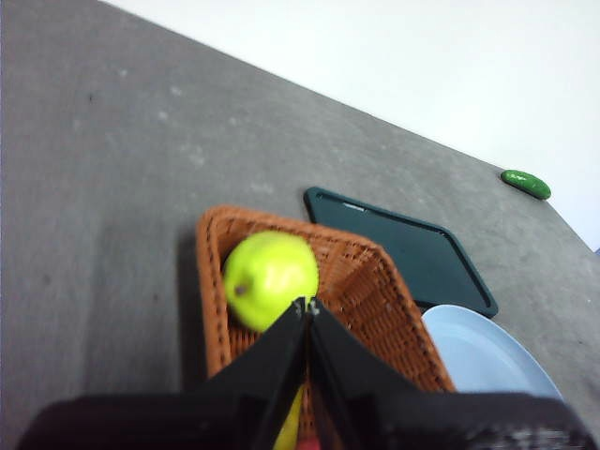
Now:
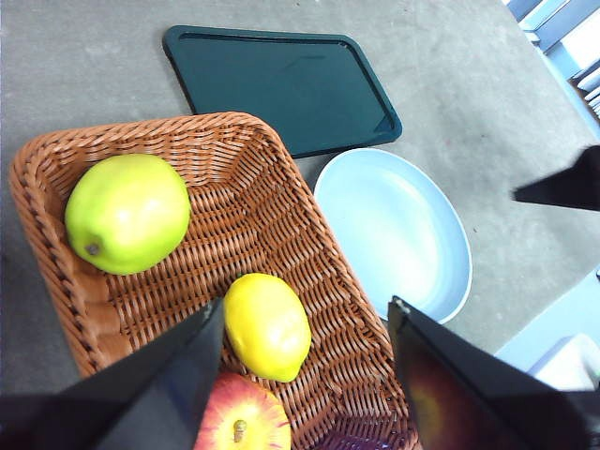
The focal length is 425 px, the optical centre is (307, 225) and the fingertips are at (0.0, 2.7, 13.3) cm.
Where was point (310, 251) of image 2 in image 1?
[416, 369]
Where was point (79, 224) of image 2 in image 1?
[239, 264]
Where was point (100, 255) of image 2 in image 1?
[245, 296]
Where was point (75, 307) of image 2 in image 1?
[221, 321]
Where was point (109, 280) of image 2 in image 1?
[237, 336]
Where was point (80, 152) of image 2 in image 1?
[243, 226]
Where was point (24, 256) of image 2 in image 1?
[168, 303]
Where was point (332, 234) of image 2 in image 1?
[439, 356]
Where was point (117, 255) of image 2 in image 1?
[259, 298]
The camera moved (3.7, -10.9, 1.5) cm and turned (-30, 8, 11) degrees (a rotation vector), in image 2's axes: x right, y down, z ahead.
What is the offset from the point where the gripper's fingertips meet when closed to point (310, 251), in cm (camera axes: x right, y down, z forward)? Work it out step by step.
Same point in image 1: (416, 369)
Lens distortion: small
Without the rotation = (416, 369) rotated by (30, -8, -11) degrees = (355, 124)
Parallax in y = 124 - 251 = -127 px
Pixels from centre = 124 - 225 = -101 px
Depth = (focal length * move down - pixels from centre * move ahead) / parallax = (425 * (-10.9) - (-101) * 1.5) / (-127) = (-4632.5 - (-151.5)) / (-127) = -4481 / (-127) = 35.3 cm
Right of the camera = (x - centre x) * depth / focal length = (310 - 307) * 35.3 / 425 = 0.2 cm
Down from the camera = (y - centre y) * depth / focal length = (251 - 225) * 35.3 / 425 = 2.2 cm
From the fingertips = (right, down, depth) - fingertips = (0.2, 2.2, 35.3) - (0.0, 2.7, 13.3) = (0.2, -0.5, 22.0) cm
Would the fingertips close on that exact spot? no
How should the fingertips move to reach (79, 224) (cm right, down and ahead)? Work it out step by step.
Same point in image 1: (239, 264)
Lens distortion: small
Without the rotation = (239, 264) rotated by (30, -8, -11) degrees = (153, 49)
Parallax in y = 49 - 224 = -175 px
Pixels from centre = 49 - 225 = -176 px
Depth = (focal length * move down - pixels from centre * move ahead) / parallax = (425 * (-10.9) - (-176) * 1.5) / (-175) = (-4632.5 - (-264)) / (-175) = -4368.5 / (-175) = 25.0 cm
Right of the camera = (x - centre x) * depth / focal length = (79 - 307) * 25.0 / 425 = -13.4 cm
Down from the camera = (y - centre y) * depth / focal length = (224 - 225) * 25.0 / 425 = -0.1 cm
From the fingertips = (right, down, depth) - fingertips = (-13.4, -0.1, 25.0) - (0.0, 2.7, 13.3) = (-13.4, -2.8, 11.7) cm
Would the fingertips close on that exact spot? no
